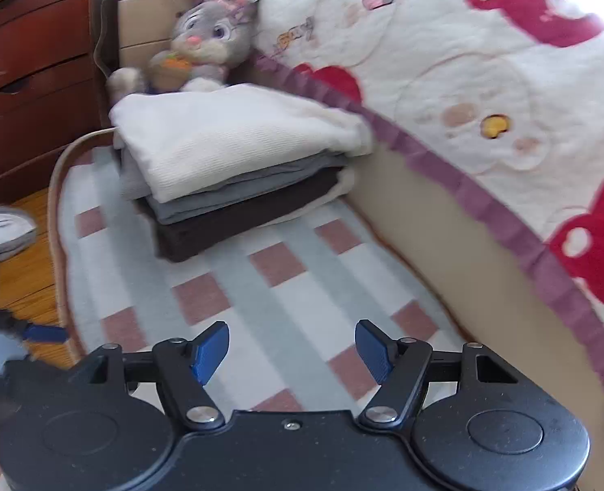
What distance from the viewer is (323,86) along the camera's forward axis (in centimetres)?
52.9

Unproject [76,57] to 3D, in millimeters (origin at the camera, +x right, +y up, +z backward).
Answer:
(-411, 358, -358)

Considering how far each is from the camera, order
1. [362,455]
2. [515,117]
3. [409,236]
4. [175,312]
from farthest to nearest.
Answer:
[409,236] > [175,312] > [515,117] > [362,455]

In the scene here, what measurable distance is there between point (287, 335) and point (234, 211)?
0.185 m

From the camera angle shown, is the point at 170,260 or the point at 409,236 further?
the point at 409,236

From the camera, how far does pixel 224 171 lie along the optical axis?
0.332m

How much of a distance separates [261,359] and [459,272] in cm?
33.4

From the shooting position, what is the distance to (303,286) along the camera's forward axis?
45.9 cm

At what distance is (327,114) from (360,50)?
13.5 centimetres

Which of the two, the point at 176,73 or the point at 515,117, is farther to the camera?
the point at 176,73

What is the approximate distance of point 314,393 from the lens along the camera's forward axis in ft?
1.162

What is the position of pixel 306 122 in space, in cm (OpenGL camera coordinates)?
(0.8, 17.6, -41.0)

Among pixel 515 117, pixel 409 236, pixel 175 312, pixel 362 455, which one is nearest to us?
pixel 362 455

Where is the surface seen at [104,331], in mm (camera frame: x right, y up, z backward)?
(-273, -117, -340)

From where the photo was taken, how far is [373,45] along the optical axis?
16.13 inches

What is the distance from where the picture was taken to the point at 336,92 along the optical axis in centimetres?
51.2

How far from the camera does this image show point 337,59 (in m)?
0.477

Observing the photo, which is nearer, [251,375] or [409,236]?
[251,375]

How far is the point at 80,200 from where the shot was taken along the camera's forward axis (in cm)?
47.2

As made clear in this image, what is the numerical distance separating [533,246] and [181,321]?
0.476 meters

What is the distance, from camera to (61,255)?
15.42 inches

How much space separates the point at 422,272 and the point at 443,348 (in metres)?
0.142

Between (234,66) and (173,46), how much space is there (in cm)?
17.3
